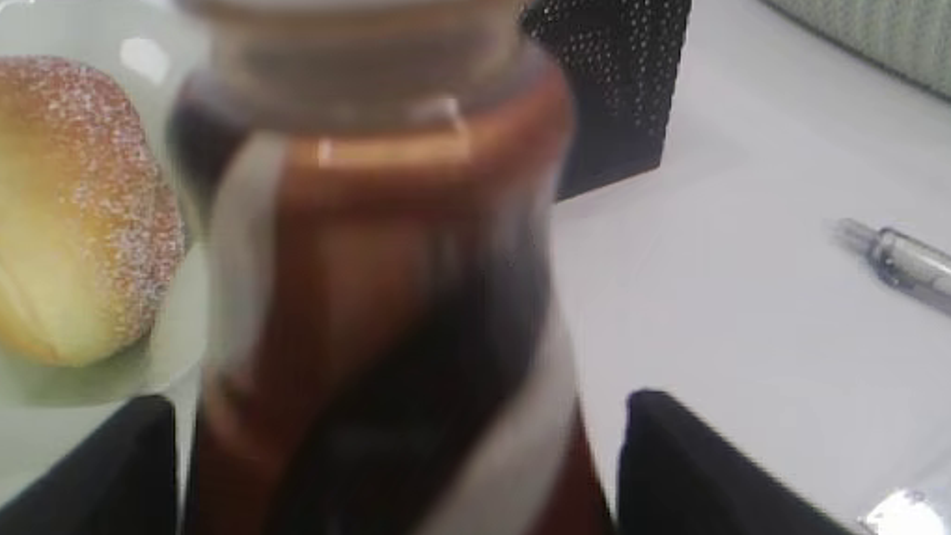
**How far does the silver pen sit to either side of the jaws?**
Right by 5.7 inches.

**How far in front of the tool tip does the silver pen sit along the gripper's axis, ignoring sideways offset?**
About 5.4 inches.

